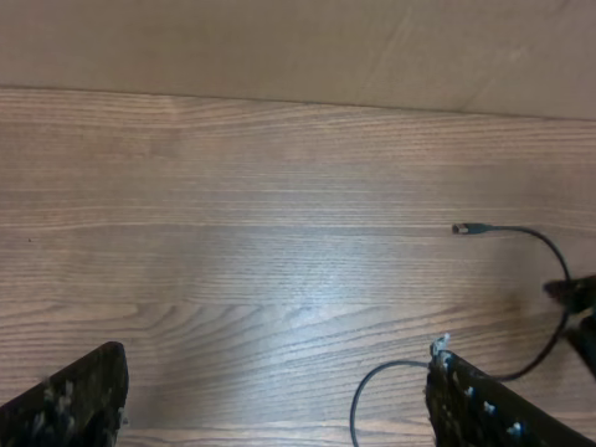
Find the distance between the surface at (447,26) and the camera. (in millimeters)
The surface at (447,26) sits about 402 mm away.
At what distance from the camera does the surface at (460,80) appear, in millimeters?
Close to 487 mm.
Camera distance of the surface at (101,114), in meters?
It's 0.476 m away.
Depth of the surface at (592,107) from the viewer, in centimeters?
About 54.8 cm from the camera.
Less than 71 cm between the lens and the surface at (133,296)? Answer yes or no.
yes
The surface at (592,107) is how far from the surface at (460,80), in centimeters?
Estimated: 21.0 cm.
